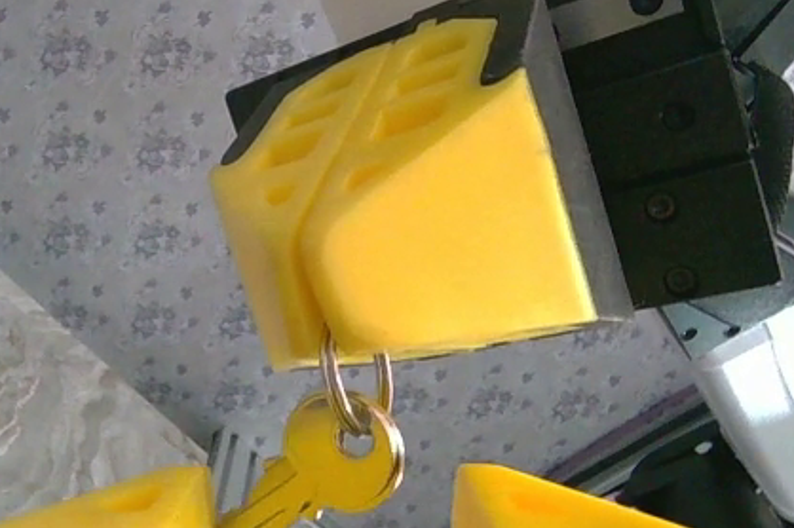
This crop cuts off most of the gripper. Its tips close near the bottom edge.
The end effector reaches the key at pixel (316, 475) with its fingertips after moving 2 mm to the left, 3 mm up and 2 mm forward.
